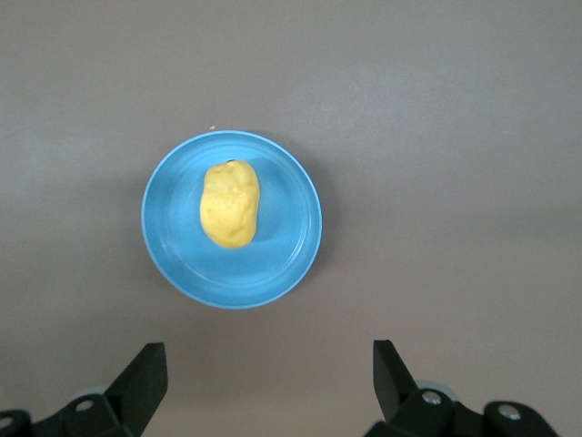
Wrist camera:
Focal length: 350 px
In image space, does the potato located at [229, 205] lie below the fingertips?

No.

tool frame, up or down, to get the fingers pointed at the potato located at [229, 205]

Up.

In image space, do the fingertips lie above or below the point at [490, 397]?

Above.

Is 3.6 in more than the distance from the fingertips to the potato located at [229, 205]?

No.

